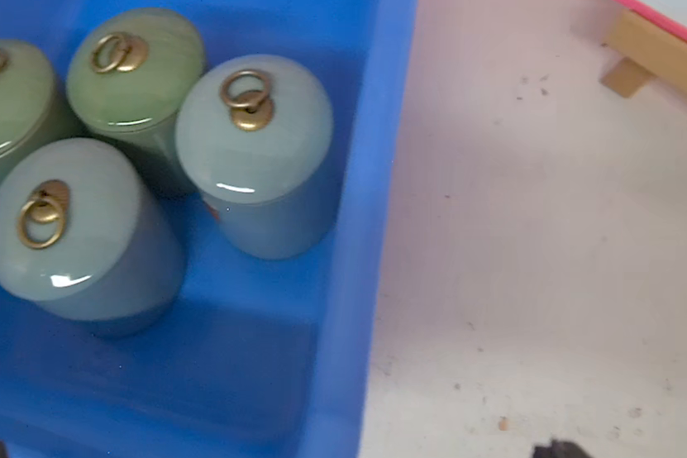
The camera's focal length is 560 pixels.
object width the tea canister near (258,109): 71 mm
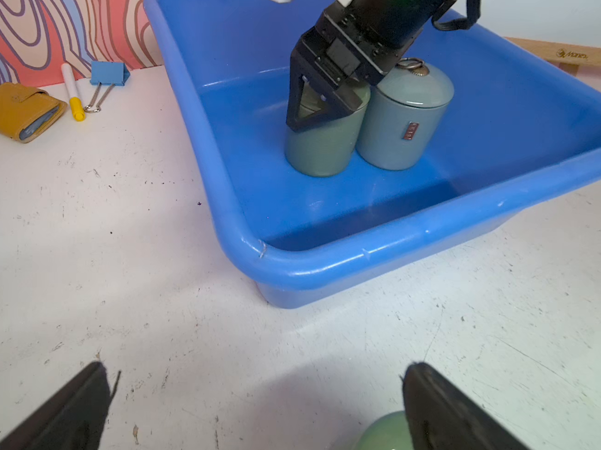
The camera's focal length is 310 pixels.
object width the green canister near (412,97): 72 mm
